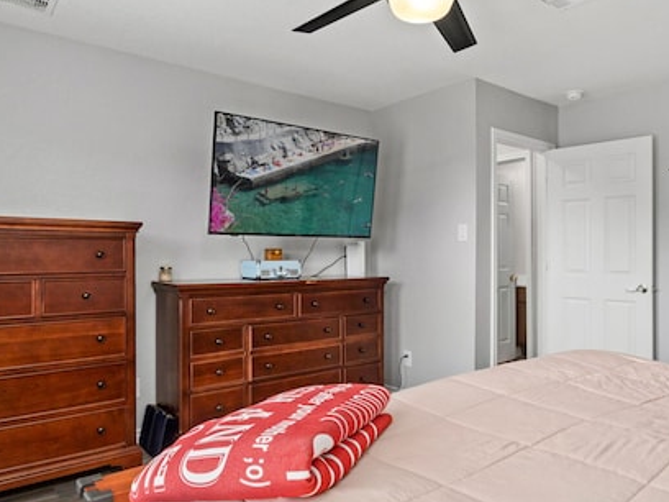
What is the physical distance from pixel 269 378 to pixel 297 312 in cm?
45

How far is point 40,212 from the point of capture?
3.19 meters

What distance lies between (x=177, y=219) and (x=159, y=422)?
4.25 feet

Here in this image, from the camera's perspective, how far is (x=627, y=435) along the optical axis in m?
1.33

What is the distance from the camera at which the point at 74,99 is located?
3.29 meters

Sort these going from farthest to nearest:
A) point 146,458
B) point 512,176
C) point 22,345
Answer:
point 512,176
point 146,458
point 22,345

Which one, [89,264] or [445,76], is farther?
[445,76]

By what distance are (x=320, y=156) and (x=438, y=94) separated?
1.06 metres

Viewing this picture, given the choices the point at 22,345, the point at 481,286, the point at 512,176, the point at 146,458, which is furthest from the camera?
the point at 512,176

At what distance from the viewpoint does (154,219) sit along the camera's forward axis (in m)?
3.59

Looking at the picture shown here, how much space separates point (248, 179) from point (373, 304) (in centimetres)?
128

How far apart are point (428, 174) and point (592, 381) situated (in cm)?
251

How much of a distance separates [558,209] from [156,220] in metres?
3.02

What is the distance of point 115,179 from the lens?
3.44 metres

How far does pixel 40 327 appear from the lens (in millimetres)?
2746

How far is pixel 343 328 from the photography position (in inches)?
150

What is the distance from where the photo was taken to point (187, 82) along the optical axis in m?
3.70

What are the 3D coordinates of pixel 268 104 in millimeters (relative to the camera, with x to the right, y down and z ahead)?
(-486, -1094, 4068)

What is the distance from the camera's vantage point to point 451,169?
3952 millimetres

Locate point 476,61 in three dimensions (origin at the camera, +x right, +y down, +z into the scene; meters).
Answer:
(0.93, -1.23, 3.45)

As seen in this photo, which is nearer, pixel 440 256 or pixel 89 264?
pixel 89 264

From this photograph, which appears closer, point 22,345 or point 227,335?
point 22,345

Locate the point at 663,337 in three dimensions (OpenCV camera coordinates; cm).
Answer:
(236, 62, 369)
